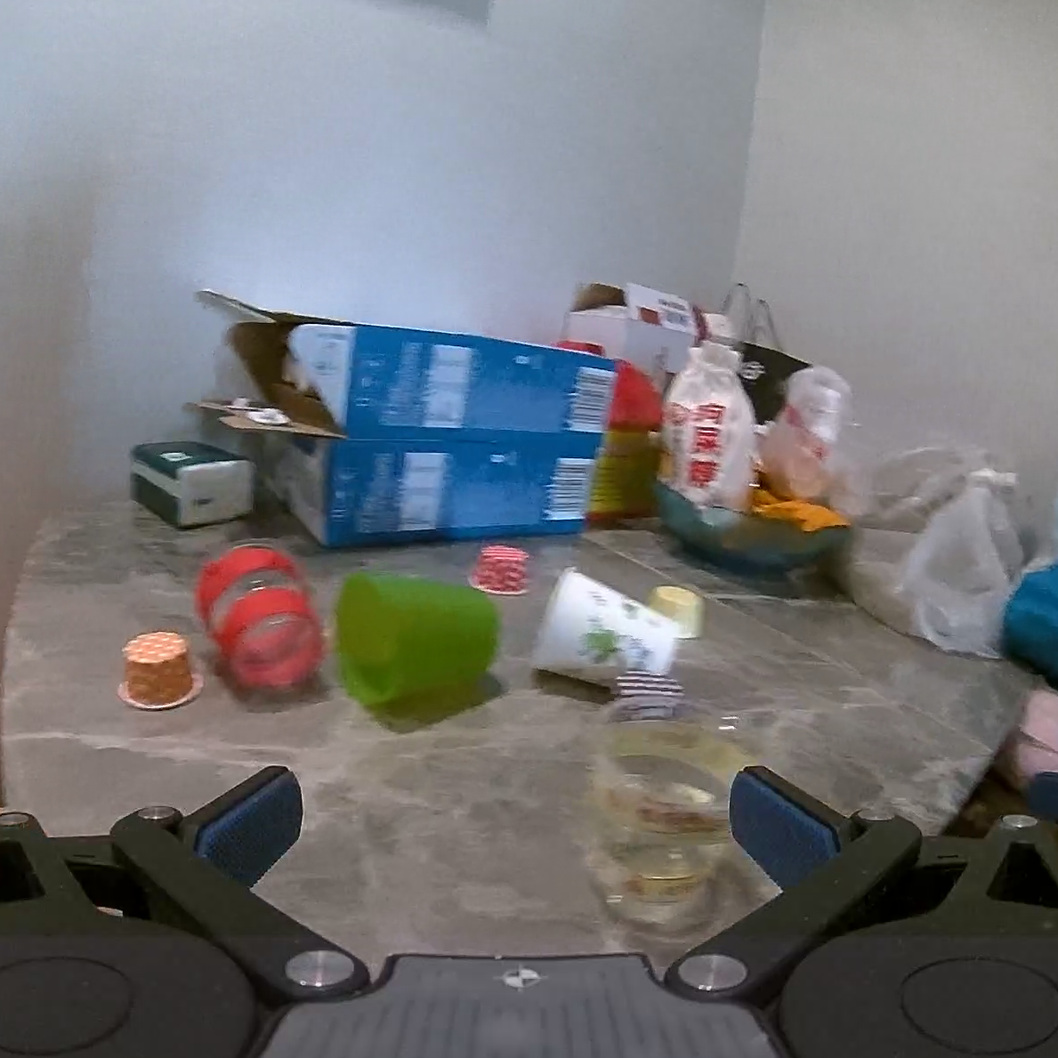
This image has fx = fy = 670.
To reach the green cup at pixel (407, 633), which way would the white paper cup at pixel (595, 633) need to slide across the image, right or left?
left
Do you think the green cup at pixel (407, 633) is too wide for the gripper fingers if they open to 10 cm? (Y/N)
N
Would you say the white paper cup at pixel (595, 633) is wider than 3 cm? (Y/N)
Y
